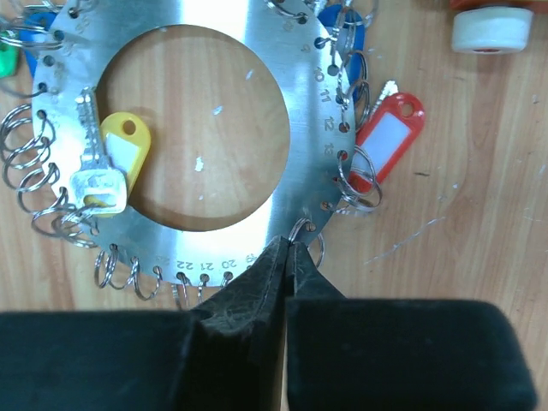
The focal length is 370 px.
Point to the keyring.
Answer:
(201, 232)

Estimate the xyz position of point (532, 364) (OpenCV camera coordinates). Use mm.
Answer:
(141, 87, 189)

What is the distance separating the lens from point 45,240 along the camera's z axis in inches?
7.52

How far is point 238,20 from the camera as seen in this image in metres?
0.149

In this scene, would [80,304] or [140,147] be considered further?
[80,304]

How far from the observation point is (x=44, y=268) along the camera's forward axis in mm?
195

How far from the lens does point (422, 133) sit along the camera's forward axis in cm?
16.0

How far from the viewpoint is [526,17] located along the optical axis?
12.1cm

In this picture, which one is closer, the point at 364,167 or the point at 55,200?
the point at 364,167

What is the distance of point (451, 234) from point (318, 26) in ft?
0.371

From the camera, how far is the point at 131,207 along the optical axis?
177 millimetres

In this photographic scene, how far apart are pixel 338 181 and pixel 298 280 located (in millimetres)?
73

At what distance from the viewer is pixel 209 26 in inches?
5.95

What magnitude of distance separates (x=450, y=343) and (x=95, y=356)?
0.031 metres

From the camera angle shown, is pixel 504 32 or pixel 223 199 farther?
pixel 223 199

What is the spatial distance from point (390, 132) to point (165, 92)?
101 mm

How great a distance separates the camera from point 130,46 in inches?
6.35

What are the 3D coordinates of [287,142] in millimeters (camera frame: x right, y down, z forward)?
(6, -29, 167)
